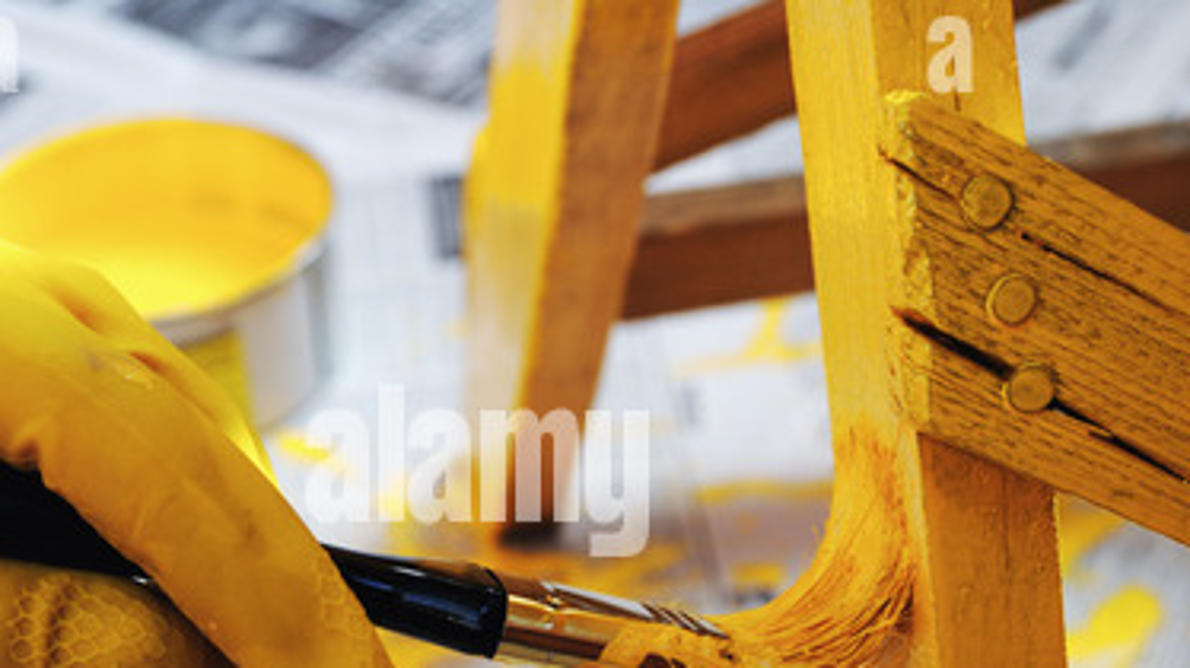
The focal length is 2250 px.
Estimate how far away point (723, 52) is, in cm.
50.0
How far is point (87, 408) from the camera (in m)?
0.36
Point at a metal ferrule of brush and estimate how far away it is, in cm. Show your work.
Location: (574, 621)
Edges: (507, 621), (723, 634)
Size in the image = √((723 - 507)² + (634 - 621)²) = 216 px
Real size ≈ 3.6 cm
Distance = focal length · real size / size in the image = 2250 · 3.6 / 216 = 37.5 cm
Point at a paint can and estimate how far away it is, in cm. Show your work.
Location: (189, 240)
Edges: (27, 151), (326, 326)
Size in the image = √((326 - 27)² + (326 - 151)²) = 346 px
Real size ≈ 10.2 cm
Distance = focal length · real size / size in the image = 2250 · 10.2 / 346 = 66.3 cm
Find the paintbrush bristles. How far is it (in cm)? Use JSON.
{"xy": [800, 621], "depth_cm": 38.6}
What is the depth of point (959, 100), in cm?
36.3
